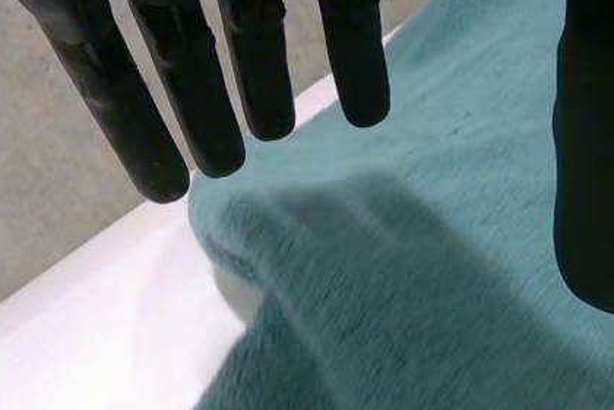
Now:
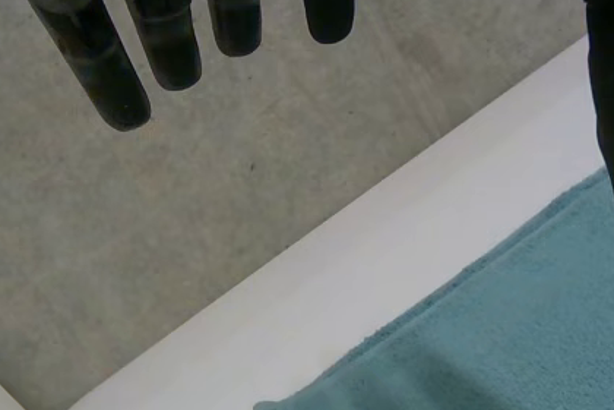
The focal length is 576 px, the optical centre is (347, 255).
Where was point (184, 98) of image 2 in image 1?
hidden
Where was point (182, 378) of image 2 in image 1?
[65, 300]
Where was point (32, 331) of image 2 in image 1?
out of view
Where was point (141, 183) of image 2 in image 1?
[20, 98]
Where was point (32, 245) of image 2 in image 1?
out of view
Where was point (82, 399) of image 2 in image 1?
out of view
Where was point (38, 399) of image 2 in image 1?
out of view
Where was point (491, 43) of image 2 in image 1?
out of view
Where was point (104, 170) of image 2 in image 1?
out of view
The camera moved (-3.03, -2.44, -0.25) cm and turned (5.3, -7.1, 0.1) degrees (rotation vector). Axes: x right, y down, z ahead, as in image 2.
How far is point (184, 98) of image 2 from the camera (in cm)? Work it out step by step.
Same point in image 1: hidden, so can't triangulate
Depth ≈ 61.9 cm
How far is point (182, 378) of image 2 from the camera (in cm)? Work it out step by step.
Same point in image 1: (65, 300)
Lens distortion: small
Without the rotation = (65, 300) rotated by (-5.3, 7.1, -0.1) degrees = (146, 351)
Parallax in x = 146 − 182 = -36 px
Pixels from centre = 146 − 347 = -201 px
Depth = (focal length × move right − pixels from centre × move ahead) / parallax = (576 × (-3.03) − (-201) × (-0.25)) / (-36) = (-1745.28 − 50.25) / (-36) = -1795.53 / (-36) = 49.9 cm
